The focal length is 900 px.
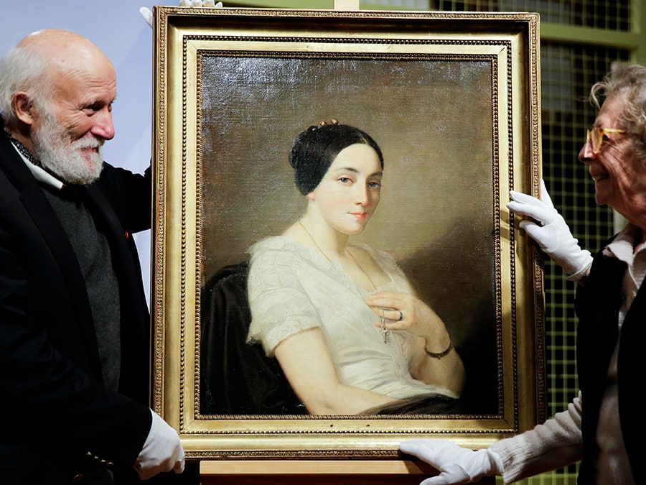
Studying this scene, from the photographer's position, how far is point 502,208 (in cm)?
227

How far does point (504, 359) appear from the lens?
2257 millimetres

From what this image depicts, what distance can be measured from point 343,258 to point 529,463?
0.68m

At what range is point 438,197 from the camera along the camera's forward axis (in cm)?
228

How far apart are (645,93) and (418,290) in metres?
0.72

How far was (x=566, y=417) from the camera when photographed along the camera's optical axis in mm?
2244

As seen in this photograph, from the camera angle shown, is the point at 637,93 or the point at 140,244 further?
the point at 140,244

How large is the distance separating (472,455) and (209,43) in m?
1.22

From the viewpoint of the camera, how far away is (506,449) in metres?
2.21

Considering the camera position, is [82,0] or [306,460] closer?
[306,460]

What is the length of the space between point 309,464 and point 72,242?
0.81 metres

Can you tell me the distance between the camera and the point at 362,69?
2.28 m

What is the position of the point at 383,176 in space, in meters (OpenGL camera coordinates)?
(0.15, 0.17, -2.29)

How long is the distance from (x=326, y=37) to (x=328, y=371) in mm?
843

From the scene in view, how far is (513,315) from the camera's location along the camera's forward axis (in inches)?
89.1

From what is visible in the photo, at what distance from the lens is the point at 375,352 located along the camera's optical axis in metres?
2.24

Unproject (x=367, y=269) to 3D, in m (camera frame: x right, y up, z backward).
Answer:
(0.11, -0.07, -2.26)

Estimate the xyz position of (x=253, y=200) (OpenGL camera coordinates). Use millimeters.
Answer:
(-175, 104, -2242)

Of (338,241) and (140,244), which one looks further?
(140,244)

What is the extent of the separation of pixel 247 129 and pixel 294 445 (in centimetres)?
79

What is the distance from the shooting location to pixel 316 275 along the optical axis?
2252mm
